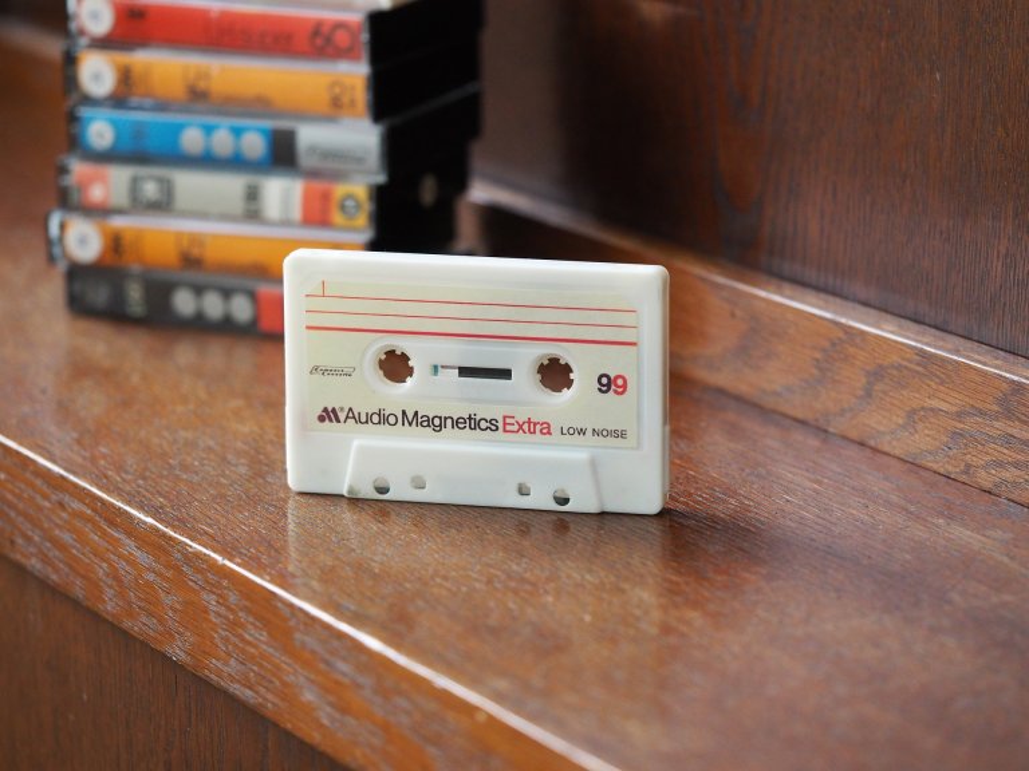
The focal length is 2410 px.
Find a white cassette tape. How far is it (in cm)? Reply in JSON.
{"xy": [477, 380], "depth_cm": 61.8}
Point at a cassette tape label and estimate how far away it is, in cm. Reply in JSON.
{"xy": [472, 364], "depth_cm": 61.7}
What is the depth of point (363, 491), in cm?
63.0
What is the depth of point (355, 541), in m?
0.611
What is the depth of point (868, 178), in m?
0.668
